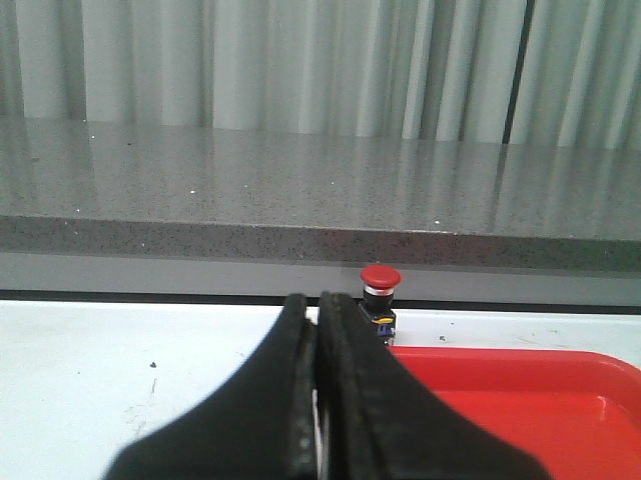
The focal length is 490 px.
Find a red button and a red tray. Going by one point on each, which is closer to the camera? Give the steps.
Red button: pixel (382, 277), depth ≈ 45.9 cm
Red tray: pixel (566, 407), depth ≈ 40.7 cm
Compare the depths: 40.7 < 45.9
Answer: red tray
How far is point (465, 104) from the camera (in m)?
1.033
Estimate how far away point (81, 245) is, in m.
0.515
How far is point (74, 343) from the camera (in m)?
0.460
